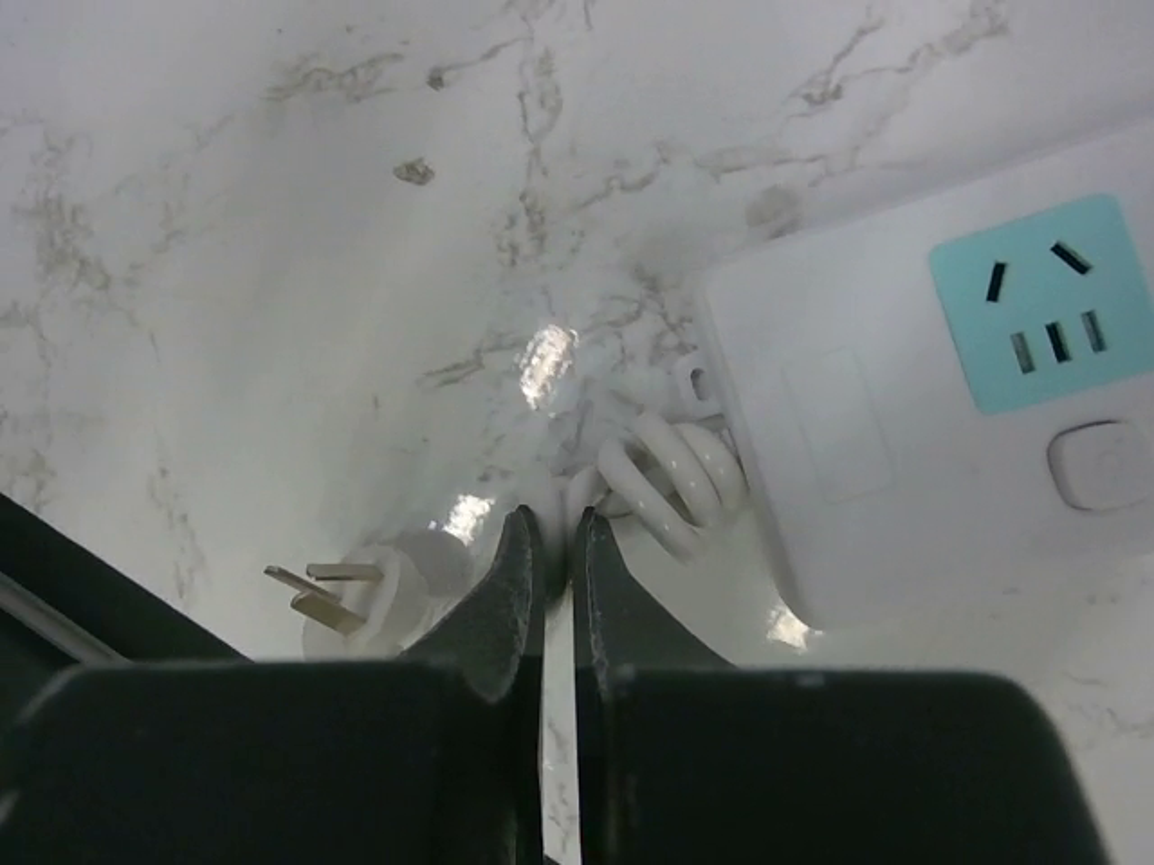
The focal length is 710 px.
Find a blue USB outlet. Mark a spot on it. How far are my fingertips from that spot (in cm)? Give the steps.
Where the fingertips would meet: pixel (564, 533), depth ≈ 14.9 cm
Blue USB outlet: pixel (1043, 296), depth ≈ 12.8 cm
Ahead = object depth - fingertip depth = 12.8 - 14.9 = -2.1 cm
Right of the fingertips ≈ 8.8 cm
Down from the fingertips ≈ -4.6 cm
Total distance = sqrt(ahead^2 + right^2 + down^2) = sqrt((-2.1)^2 + 8.8^2 + (-4.6)^2) = 10.1 cm
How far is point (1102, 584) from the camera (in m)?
0.154
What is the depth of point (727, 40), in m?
0.170
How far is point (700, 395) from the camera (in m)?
0.168
